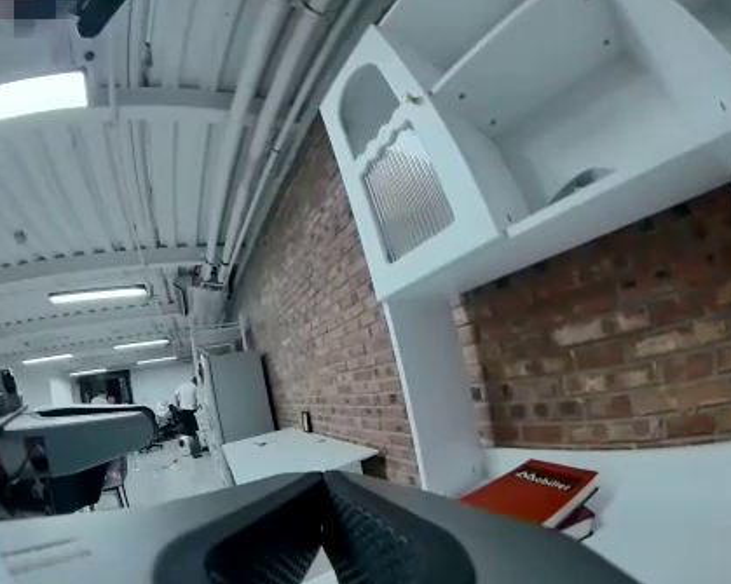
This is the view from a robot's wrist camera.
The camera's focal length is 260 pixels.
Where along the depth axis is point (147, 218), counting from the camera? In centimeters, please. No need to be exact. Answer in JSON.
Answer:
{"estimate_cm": 197}
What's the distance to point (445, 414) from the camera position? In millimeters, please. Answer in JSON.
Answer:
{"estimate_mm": 563}
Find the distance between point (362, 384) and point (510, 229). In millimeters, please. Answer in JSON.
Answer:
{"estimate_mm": 932}
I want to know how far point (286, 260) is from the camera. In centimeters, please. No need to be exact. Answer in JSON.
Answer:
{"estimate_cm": 175}
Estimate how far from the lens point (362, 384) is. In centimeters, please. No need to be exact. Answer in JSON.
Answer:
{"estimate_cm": 112}
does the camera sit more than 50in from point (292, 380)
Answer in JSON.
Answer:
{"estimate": true}
